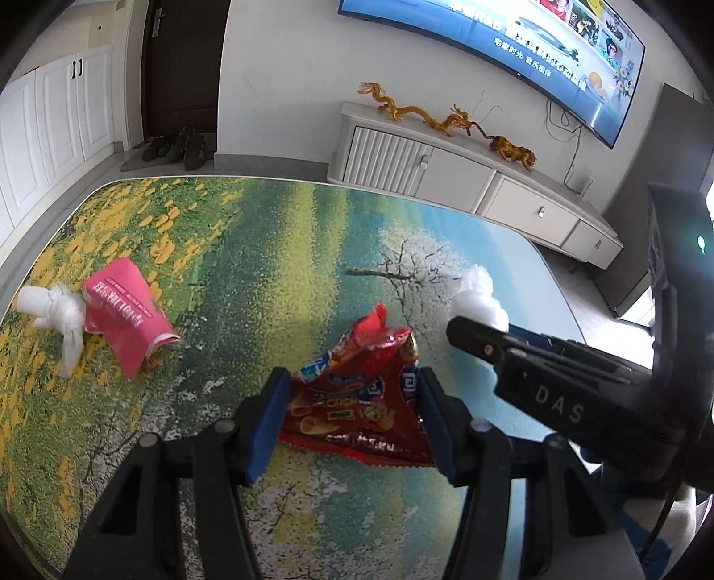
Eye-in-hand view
From the look of it, the spot at pixel (x=426, y=320) is 18 cm from the camera.
From the look of it, the spot at pixel (x=558, y=253) is 140 cm from the camera.
From the look of it, the spot at pixel (x=375, y=401) is 11 cm from the camera.
From the look of it, the spot at pixel (x=361, y=535) is 9 cm from the camera.
From the look of it, the spot at pixel (x=317, y=282) is 18 cm from the camera.
From the look of it, the spot at pixel (x=489, y=252) is 26 cm from the camera.
From the viewpoint of this photo, the spot at pixel (x=146, y=202) is 21 cm away.
